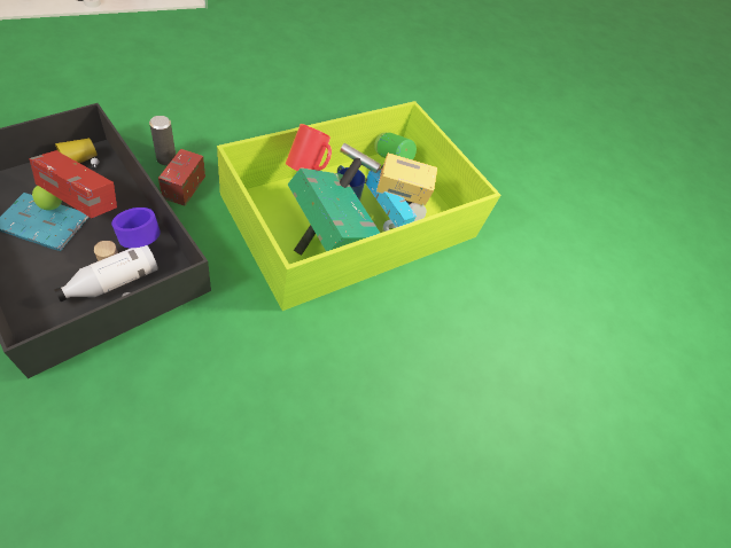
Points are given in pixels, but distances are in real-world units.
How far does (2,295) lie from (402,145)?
1035 mm

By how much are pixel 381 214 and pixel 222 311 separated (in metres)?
0.52

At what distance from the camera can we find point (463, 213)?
123.7 cm

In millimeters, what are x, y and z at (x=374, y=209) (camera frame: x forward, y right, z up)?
(1385, 25, 184)

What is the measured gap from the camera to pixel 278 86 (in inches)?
64.14

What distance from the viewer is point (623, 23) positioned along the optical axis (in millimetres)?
2400

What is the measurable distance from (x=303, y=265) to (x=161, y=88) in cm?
90.6

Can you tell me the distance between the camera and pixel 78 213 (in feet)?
3.84

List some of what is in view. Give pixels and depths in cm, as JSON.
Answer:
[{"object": "can", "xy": [162, 139], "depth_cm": 125.5}, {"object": "box", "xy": [74, 184], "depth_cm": 103.2}, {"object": "book", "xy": [40, 222], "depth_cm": 113.5}]

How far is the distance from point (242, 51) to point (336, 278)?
104.1 centimetres

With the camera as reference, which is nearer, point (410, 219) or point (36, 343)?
point (36, 343)

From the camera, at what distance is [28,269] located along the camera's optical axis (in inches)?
42.24

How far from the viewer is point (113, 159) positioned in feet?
4.28

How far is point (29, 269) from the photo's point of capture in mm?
1074

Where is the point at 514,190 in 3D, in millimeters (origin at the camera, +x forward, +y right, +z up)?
(1547, 463, 260)

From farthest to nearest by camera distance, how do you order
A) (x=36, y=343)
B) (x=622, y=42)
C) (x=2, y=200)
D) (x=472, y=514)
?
1. (x=622, y=42)
2. (x=2, y=200)
3. (x=472, y=514)
4. (x=36, y=343)

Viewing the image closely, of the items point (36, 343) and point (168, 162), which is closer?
point (36, 343)

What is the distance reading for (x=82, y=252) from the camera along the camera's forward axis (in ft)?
3.69
